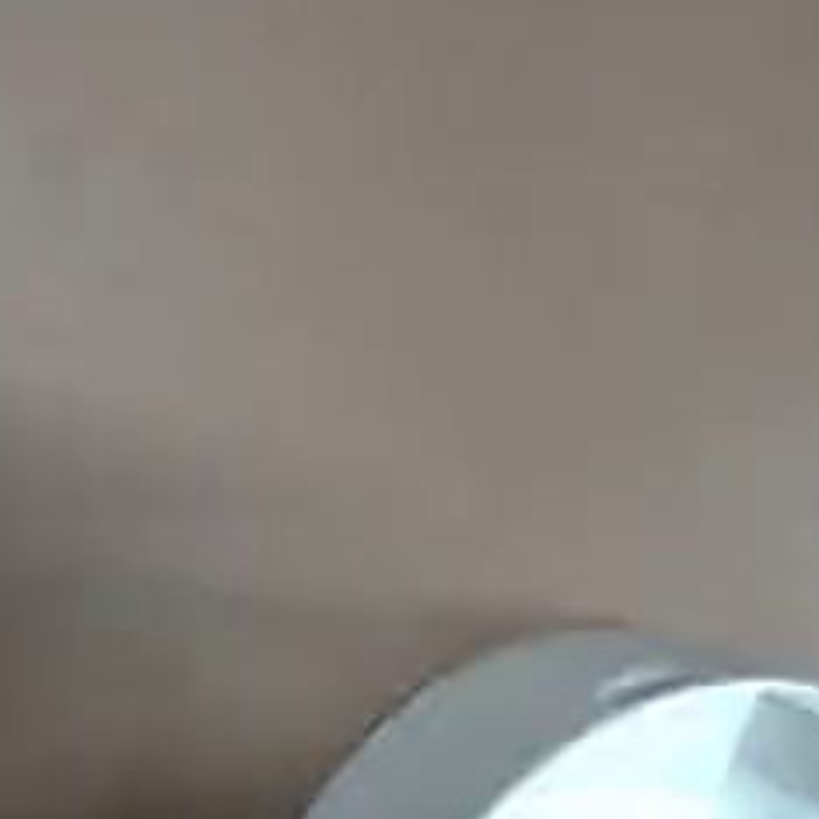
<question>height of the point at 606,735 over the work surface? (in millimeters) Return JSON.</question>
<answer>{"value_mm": 36}</answer>
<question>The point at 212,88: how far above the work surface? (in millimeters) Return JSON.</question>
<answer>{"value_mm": 0}</answer>
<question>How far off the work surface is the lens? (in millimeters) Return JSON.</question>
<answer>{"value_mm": 181}</answer>
